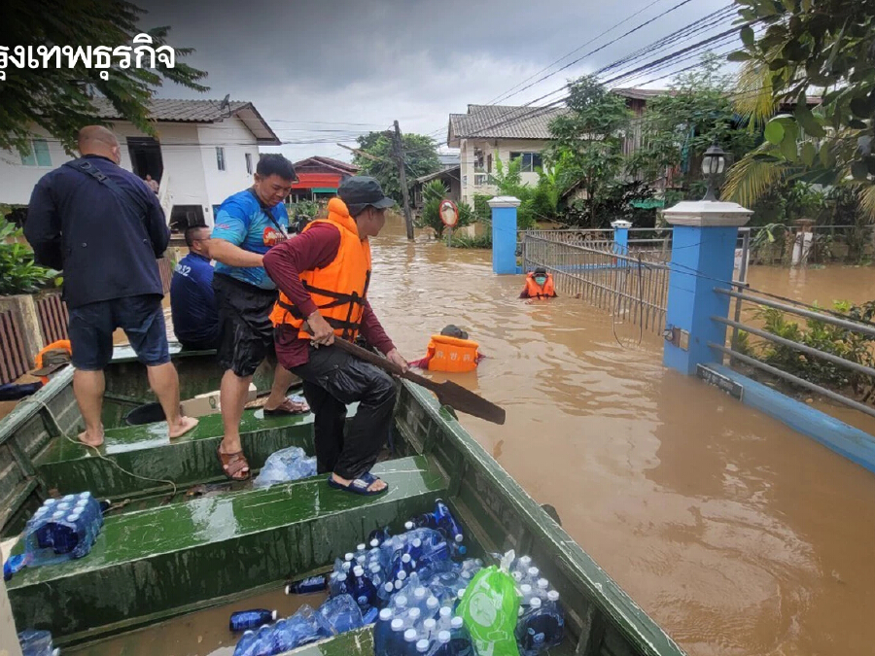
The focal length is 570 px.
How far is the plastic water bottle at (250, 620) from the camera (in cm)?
208.0
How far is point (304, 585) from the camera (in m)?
2.303
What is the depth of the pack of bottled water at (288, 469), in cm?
309.2
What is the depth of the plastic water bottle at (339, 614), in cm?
200.8
